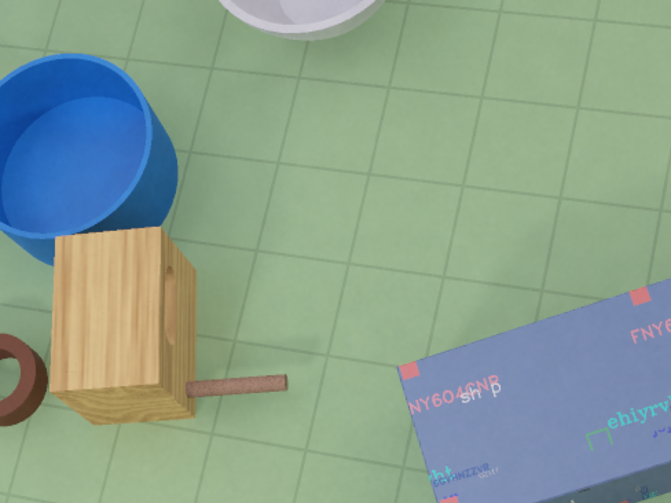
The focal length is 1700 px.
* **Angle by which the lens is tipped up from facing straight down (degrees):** 24 deg
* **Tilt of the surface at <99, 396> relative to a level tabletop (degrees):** 90 deg
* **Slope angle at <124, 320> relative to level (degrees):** 0 deg
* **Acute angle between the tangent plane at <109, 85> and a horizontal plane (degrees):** 88 deg
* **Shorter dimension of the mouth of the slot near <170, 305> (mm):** 21 millimetres
